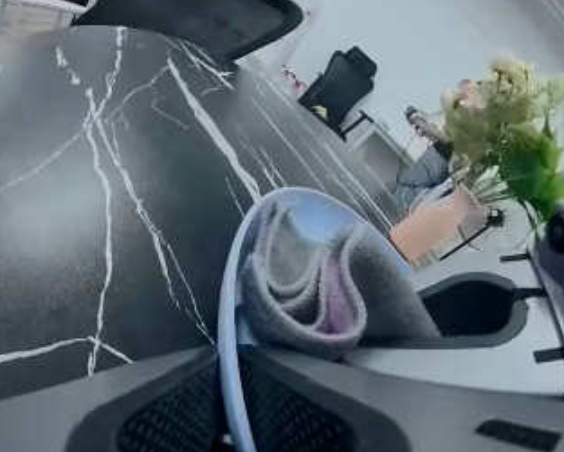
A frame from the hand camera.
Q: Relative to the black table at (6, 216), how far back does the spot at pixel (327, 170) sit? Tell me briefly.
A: Around 32.9 centimeters, I think.
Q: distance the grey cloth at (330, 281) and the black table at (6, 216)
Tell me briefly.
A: approx 13.8 centimeters
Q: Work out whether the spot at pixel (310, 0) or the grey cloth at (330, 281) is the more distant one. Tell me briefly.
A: Farther: the spot at pixel (310, 0)
